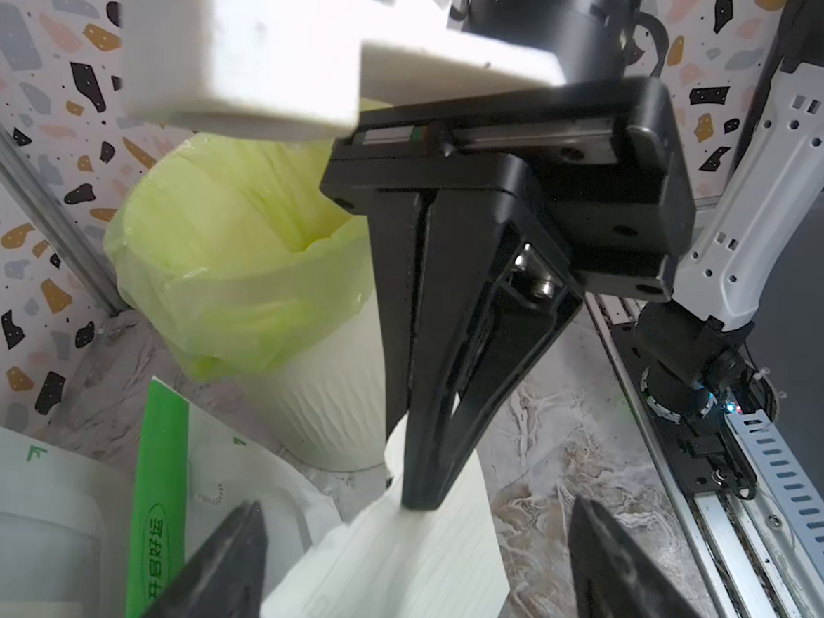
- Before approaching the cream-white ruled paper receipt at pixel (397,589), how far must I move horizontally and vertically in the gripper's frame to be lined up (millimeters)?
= left: 6, then down: 39
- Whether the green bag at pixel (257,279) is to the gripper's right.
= no
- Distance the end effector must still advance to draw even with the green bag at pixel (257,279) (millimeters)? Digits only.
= 200
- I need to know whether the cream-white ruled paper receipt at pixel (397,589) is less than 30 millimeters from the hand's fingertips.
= no
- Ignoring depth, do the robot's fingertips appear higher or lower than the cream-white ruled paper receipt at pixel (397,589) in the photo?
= higher
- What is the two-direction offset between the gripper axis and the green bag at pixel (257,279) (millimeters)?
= left: 103, then down: 59
